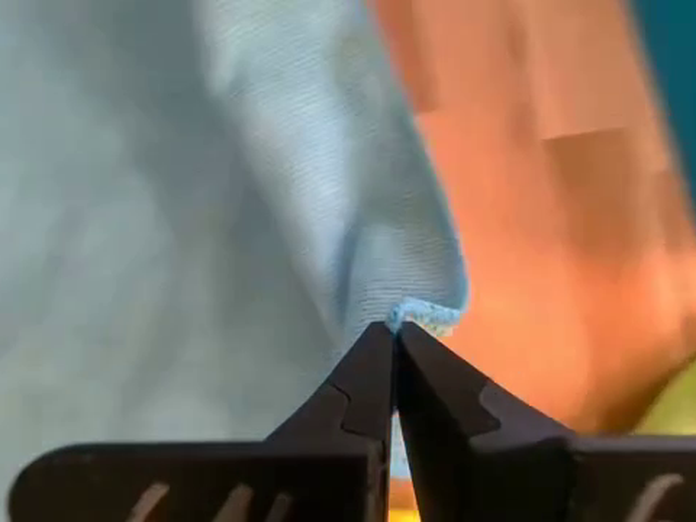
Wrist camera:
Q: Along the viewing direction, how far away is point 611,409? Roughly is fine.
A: Approx. 19 centimetres
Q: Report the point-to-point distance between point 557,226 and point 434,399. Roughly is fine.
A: Approx. 15 centimetres
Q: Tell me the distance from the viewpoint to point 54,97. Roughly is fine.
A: Approx. 20 centimetres
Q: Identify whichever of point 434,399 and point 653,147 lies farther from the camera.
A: Point 653,147
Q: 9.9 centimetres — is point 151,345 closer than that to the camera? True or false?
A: False
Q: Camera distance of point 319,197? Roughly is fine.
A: Approx. 17 centimetres
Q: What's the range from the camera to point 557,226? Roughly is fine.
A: Approx. 20 centimetres
